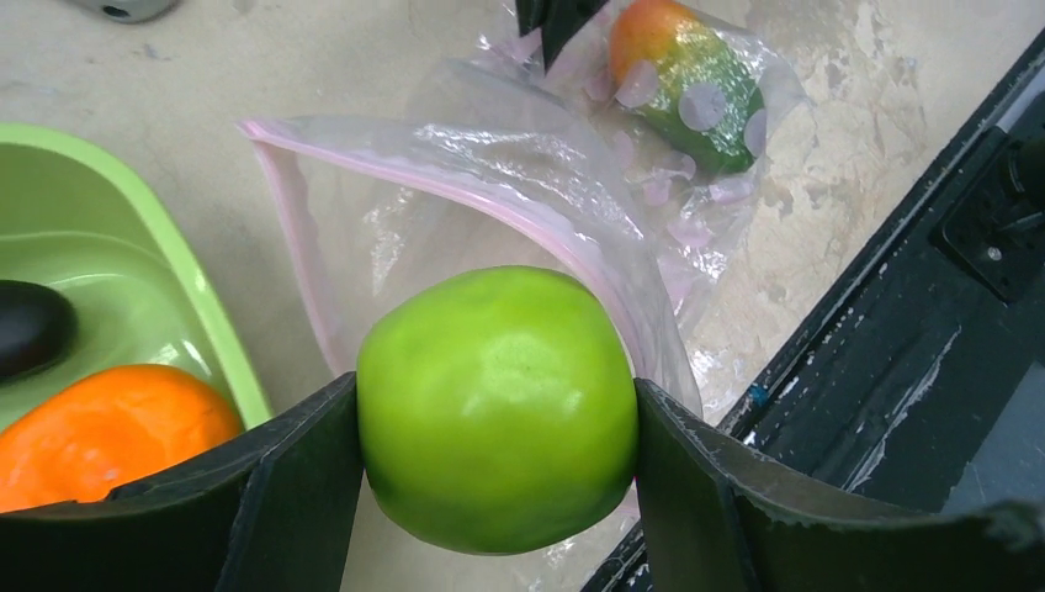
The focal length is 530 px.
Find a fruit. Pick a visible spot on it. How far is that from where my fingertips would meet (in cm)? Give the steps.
Where the fingertips would meet: pixel (503, 386), depth ≈ 14.8 cm
Fruit: pixel (498, 412), depth ≈ 10.8 cm
Forward = object depth - fingertip depth = 10.8 - 14.8 = -4.0 cm
Right of the fingertips ≈ 0.1 cm
Down from the fingertips ≈ -0.1 cm
Straight-line distance = √(forward² + right² + down²) = √((-4.0)² + 0.1² + (-0.1)²) = 4.0 cm
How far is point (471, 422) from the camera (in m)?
0.108
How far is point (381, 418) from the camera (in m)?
0.115
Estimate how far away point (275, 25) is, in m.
0.311
